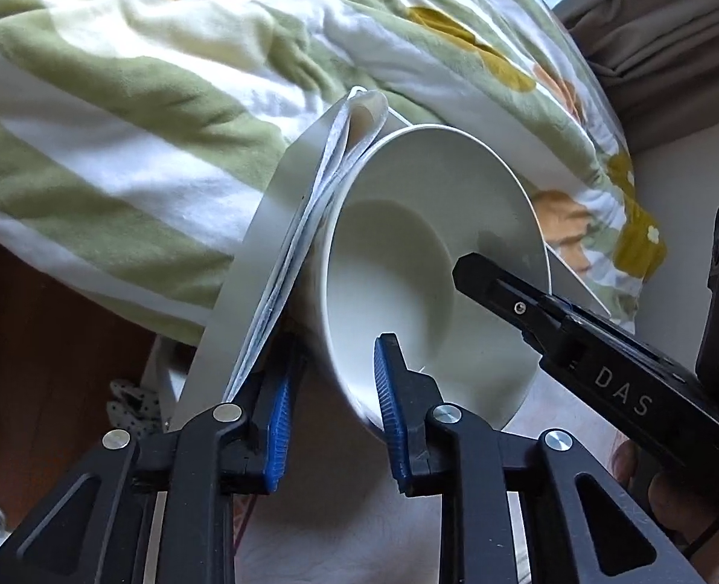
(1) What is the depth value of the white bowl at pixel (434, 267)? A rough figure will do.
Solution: 17 cm
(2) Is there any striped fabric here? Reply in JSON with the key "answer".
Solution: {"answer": "yes"}
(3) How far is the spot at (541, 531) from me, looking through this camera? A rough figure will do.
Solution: 6 cm
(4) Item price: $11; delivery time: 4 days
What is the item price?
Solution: The item price is $11.
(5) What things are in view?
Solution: White container, black gripper, striped floral fabric, folded white item, black arm, fingers
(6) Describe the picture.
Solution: A black gripper with blue-lined fingers reaches toward a white, round, open container beside a bed or cushion covered in green and white striped fabric with flowers.
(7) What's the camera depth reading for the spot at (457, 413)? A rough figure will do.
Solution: 8 cm
